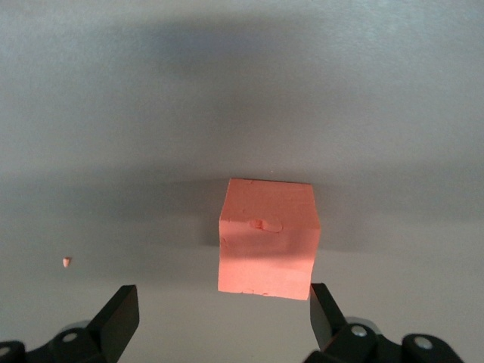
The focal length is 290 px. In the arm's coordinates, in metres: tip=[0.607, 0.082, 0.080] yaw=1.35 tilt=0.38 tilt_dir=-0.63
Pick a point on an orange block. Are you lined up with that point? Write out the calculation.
Orange block: pixel (269, 230)
Where the gripper would land: (234, 252)
Offset right in the picture: about 0.023 m
Offset up in the picture: about 0.018 m
Picture right, in the arm's axes = (cos(yaw), sin(yaw)) = (cos(1.35), sin(1.35)) = (0.219, 0.976)
Picture up, in the arm's axes = (-sin(yaw), cos(yaw)) = (-0.976, 0.219)
Move = offset right * picture right + offset up * picture up = 0.023 * (0.219, 0.976) + 0.018 * (-0.976, 0.219) = (-0.013, 0.026) m
Target = tip + move = (0.607, 0.082) + (-0.013, 0.026) = (0.594, 0.108) m
Length of the move = sqrt((-0.013)^2 + 0.026^2) = 0.029 m
Lined up (within 0.02 m)? 0.029 >= 0.02, so no
